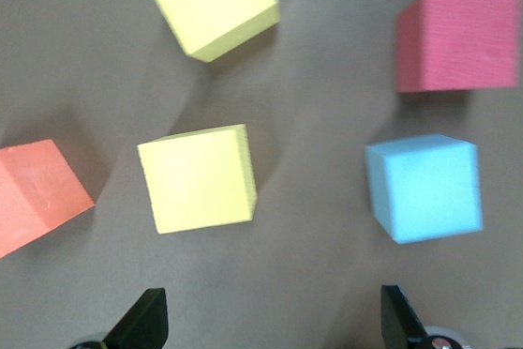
Question: What three-part shift, in the hand's frame, reaches the blue block at pixel (425, 187)? A rough figure will do.
Answer: right by 4 inches, up by 1 inch, forward by 3 inches

Question: How far do I need to slide sideways to line up with the red block at pixel (461, 39)? A rough figure will do.
Answer: right by 4 inches

Question: Estimate the distance from the camera to the red block at pixel (461, 39). A rough figure will do.
Answer: 9 inches

Question: How much up-down offset separates the red block at pixel (461, 39) from the TCP's approach line in the tool frame? A rough figure will do.
Answer: up by 5 inches

